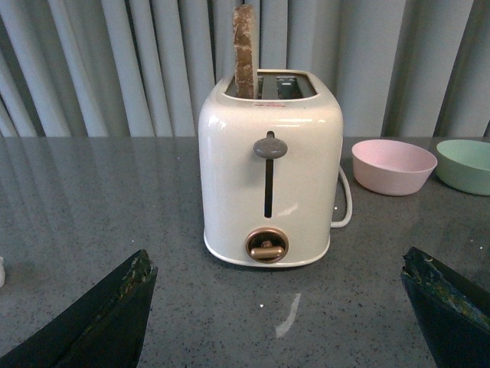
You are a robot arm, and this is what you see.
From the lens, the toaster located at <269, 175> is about 9.3 in away.
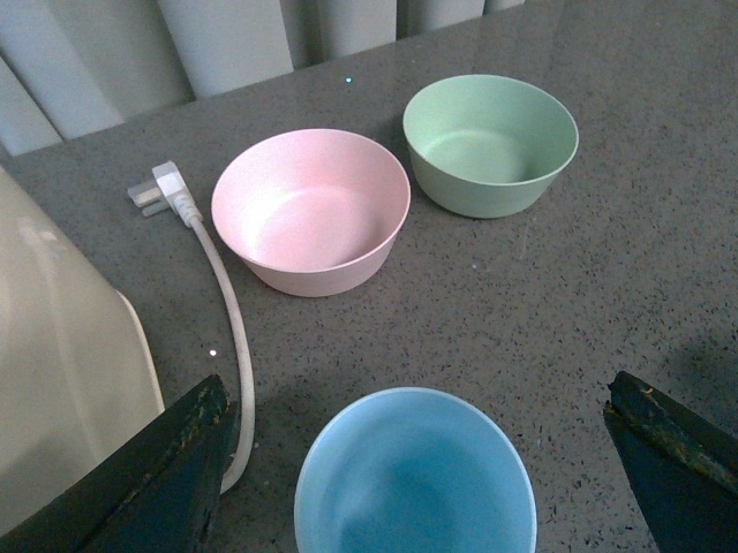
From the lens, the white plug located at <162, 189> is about 12.3 in away.
